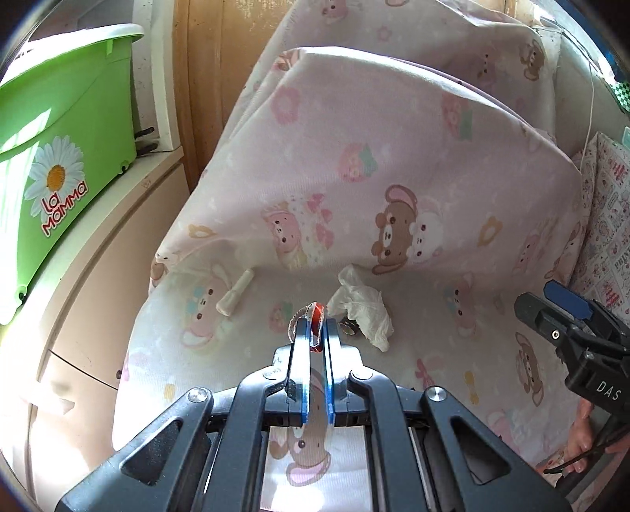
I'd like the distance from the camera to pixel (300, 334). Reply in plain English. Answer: I'd say 106 mm.
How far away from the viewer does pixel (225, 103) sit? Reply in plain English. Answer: Depth: 467 mm.
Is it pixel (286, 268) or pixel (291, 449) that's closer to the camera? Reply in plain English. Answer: Pixel (291, 449) sits closer.
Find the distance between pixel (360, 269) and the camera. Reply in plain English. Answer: Estimated at 230 mm.
